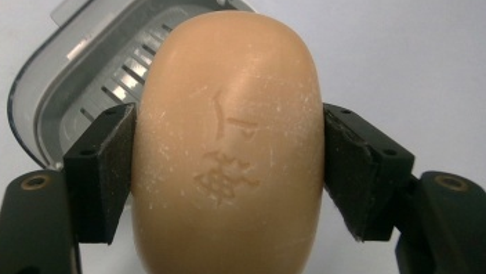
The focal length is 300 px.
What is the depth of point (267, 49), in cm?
8.7
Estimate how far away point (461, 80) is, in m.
0.196
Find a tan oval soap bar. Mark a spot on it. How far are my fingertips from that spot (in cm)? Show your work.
Where the fingertips would meet: pixel (219, 118), depth ≈ 10.8 cm
Tan oval soap bar: pixel (228, 154), depth ≈ 7.8 cm
Ahead = object depth - fingertip depth = 7.8 - 10.8 = -3.0 cm
Right of the fingertips ≈ 0.1 cm
Down from the fingertips ≈ 1.1 cm
Total distance = √(ahead² + right² + down²) = √((-3.0)² + 0.1² + 1.1²) = 3.2 cm
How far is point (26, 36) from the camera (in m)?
0.197
